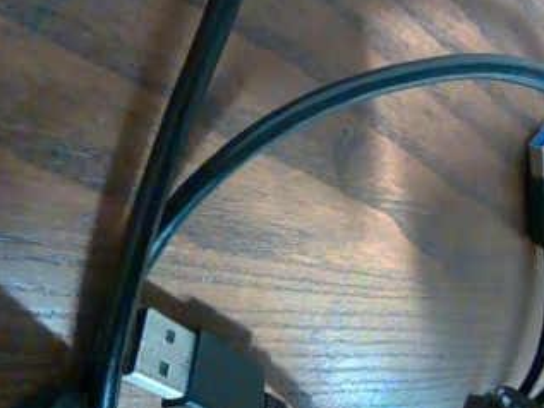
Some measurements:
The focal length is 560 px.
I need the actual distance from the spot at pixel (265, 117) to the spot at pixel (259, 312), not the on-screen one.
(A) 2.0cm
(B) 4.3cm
(B)
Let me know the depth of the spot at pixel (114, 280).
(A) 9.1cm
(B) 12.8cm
(A)
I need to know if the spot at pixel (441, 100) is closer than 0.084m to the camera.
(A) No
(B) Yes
(A)
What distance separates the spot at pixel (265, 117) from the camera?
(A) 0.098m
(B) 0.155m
(A)
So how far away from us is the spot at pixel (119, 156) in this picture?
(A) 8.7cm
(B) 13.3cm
(A)
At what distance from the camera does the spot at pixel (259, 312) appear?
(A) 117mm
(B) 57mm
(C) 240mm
(A)
